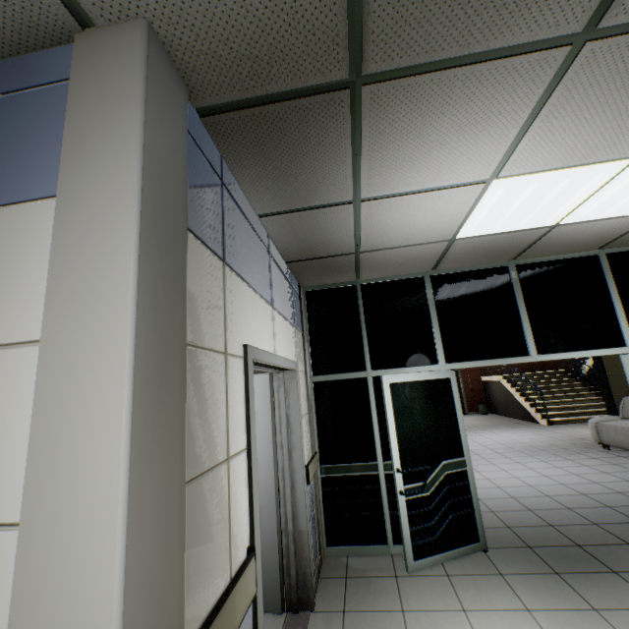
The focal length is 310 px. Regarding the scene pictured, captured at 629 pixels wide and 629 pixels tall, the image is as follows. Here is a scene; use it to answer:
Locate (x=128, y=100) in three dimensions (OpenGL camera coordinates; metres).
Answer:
(-0.65, 0.74, -1.09)

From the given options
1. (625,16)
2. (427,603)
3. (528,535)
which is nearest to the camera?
(625,16)

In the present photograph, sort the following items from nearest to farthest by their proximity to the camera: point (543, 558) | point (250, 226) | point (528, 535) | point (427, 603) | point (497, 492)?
point (250, 226), point (427, 603), point (543, 558), point (528, 535), point (497, 492)

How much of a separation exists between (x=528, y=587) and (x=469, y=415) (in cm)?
1385

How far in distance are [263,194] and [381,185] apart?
0.86m

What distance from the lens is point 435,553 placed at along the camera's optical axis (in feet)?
10.9

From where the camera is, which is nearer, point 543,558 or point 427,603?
point 427,603

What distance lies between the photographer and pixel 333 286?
4355 mm

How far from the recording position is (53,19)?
1.15 m

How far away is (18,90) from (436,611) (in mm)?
4233

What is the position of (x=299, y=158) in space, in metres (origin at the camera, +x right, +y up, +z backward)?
(-0.09, 0.97, -1.96)

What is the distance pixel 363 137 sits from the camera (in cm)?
183

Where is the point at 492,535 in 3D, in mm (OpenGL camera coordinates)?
(2150, -2660, -3791)

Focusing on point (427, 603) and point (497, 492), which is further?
point (497, 492)

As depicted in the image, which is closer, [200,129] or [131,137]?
[131,137]

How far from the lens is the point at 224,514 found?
1390 mm

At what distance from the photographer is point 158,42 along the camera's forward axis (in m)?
1.24

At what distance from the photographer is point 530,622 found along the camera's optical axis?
243 cm

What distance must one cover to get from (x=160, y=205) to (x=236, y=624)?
5.45 feet

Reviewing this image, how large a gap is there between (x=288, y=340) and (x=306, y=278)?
117 centimetres

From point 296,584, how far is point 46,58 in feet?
12.6

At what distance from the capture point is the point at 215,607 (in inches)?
45.5

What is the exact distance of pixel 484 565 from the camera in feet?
10.5
